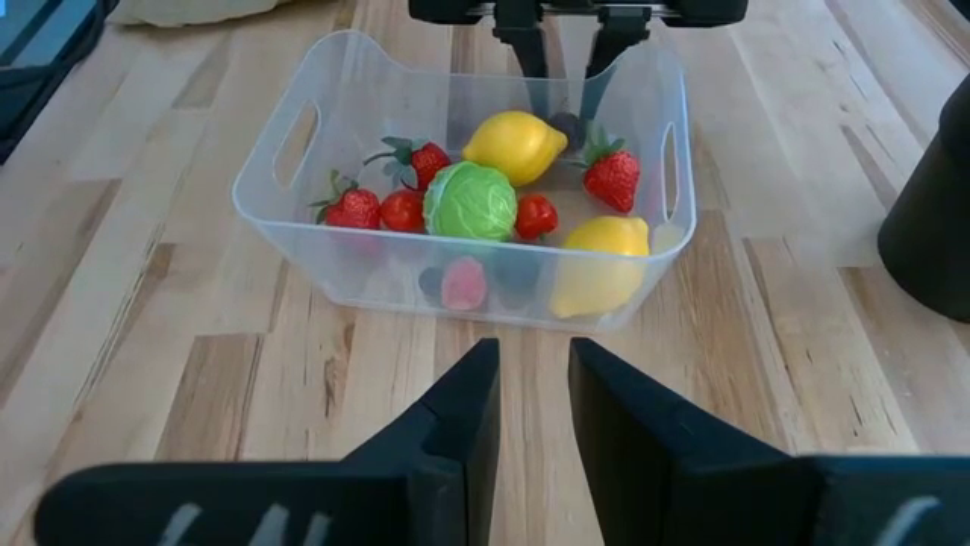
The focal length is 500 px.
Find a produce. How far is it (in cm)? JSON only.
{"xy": [517, 144], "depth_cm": 28.2}
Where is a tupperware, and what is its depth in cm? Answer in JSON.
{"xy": [372, 99], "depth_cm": 32.4}
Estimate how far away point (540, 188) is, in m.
0.31
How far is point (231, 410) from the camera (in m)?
0.24
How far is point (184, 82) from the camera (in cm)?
38.7
